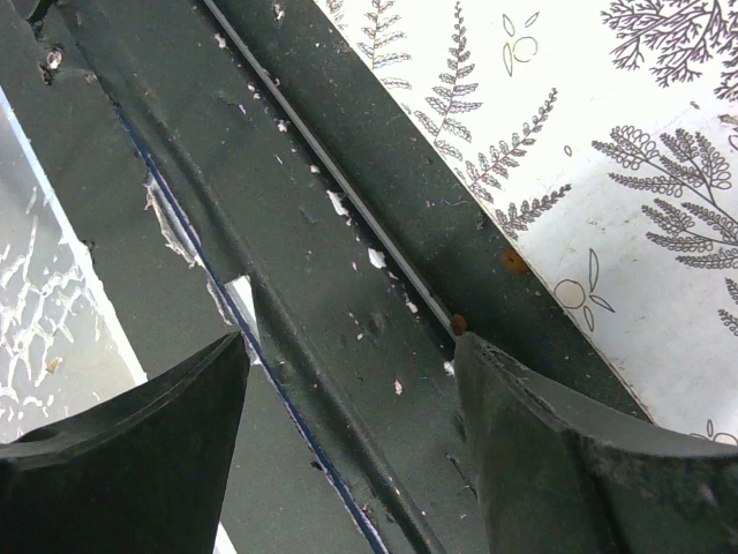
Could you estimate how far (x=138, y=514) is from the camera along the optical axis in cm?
7.5

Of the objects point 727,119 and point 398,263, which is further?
point 398,263

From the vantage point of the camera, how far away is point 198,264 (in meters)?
0.202

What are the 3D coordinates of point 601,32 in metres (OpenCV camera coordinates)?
(0.064, -0.068, 0.140)

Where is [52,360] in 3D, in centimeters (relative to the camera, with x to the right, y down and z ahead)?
(-16.3, 4.3, 24.8)

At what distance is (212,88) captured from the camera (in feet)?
0.667

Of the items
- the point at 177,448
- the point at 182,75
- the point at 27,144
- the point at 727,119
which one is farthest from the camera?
the point at 27,144

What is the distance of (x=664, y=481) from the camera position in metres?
0.050

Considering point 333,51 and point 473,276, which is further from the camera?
point 333,51

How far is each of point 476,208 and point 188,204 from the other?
120 millimetres

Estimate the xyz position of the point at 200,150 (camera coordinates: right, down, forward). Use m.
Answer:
(-0.071, -0.053, 0.206)

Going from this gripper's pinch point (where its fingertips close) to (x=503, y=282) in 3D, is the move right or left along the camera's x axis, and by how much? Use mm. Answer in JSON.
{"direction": "right", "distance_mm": 47}

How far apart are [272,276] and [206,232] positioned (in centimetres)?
3.8

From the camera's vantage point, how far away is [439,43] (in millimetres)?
161

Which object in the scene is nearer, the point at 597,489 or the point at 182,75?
the point at 597,489

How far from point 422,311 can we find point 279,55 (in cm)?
11.2

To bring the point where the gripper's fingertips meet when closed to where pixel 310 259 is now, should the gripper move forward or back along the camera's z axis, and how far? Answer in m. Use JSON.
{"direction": "forward", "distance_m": 0.032}

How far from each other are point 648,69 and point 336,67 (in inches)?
3.97

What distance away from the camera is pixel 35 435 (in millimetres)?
74

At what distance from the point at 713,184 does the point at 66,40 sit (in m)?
0.281

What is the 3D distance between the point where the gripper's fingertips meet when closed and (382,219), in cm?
4.7

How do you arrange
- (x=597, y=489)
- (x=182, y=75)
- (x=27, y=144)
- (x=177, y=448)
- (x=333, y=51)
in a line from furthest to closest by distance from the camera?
(x=27, y=144) > (x=182, y=75) > (x=333, y=51) > (x=177, y=448) > (x=597, y=489)

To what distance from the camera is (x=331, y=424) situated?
17.6cm

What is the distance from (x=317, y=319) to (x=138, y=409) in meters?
0.096

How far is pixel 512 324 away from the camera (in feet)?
0.500

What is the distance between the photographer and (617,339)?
0.137m

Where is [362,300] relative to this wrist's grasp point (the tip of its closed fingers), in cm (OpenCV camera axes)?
(0.4, -1.2, 2.2)
